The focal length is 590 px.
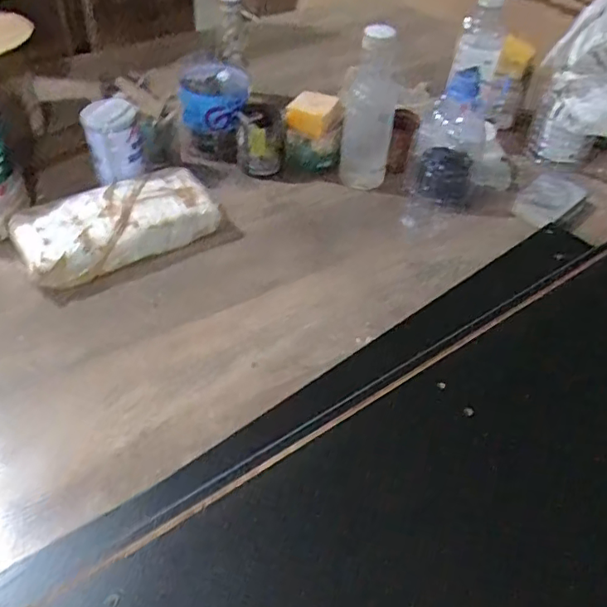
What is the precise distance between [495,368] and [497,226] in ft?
1.085

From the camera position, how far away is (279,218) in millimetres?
805

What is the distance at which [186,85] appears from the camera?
2.651 ft

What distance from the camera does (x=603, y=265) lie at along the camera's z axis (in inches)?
25.32

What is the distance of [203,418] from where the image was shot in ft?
1.879

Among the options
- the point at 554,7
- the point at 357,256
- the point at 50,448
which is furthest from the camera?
the point at 554,7

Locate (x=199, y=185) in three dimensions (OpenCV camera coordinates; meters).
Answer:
(-0.131, -0.148, 0.737)

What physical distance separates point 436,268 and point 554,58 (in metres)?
0.496

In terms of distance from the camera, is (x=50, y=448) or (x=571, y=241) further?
(x=571, y=241)

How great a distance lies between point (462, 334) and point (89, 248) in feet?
1.380

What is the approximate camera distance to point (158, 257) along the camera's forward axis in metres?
0.718

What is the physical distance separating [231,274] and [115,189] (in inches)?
6.96

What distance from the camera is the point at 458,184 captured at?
2.799 ft

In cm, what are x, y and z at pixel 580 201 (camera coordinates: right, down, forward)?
(41.3, -15.2, 87.7)

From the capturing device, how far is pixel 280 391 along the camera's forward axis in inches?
23.64

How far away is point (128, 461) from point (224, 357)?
144 millimetres

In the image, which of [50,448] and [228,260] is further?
[228,260]

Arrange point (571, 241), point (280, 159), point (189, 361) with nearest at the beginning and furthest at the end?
point (189, 361)
point (571, 241)
point (280, 159)

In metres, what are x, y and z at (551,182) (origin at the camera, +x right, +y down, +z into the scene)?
(0.373, -0.182, 0.885)

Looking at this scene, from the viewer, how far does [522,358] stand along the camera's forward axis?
1.815 feet

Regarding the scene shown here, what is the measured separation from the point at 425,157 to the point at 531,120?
28.3 cm

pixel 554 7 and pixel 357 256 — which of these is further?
pixel 554 7

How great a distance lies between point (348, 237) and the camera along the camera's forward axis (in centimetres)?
77.6
